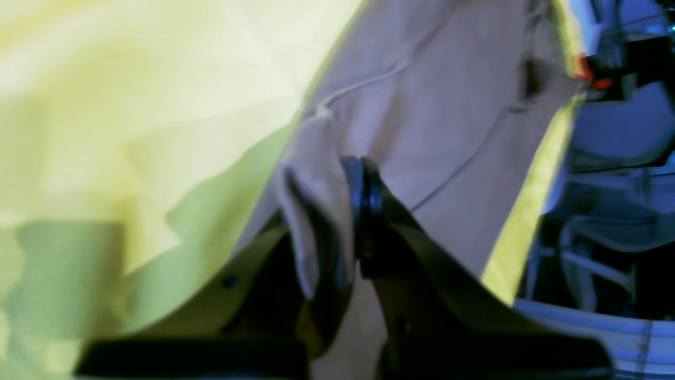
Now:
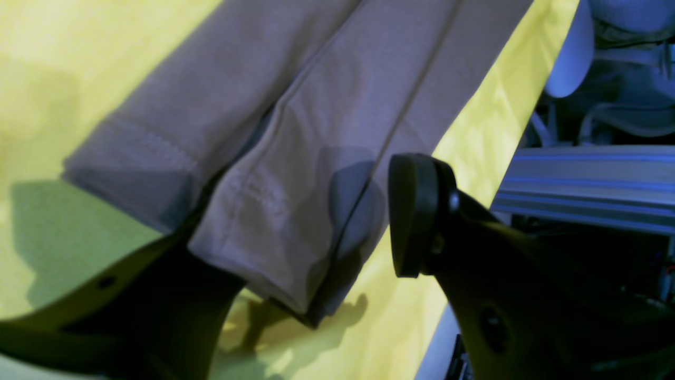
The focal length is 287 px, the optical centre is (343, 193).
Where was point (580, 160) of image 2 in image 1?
[568, 319]
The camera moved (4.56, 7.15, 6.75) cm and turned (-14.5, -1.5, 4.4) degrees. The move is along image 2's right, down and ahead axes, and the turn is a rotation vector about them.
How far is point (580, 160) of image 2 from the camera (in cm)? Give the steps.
In image 1: (568, 319)
Lens distortion: small
With the camera's turn undone = (568, 319) rotated by (14.5, 1.5, -4.4) degrees = (571, 225)
Disparity in y = 225 - 160 = 65 px
Pixels from centre = 225 - 193 = 32 px
Depth = (focal length × move down - pixels from centre × move ahead) / disparity = (287 × 7.15 - 32 × 6.75) / 65 = (2052.05 - 216) / 65 = 1836.05 / 65 = 28.2 cm
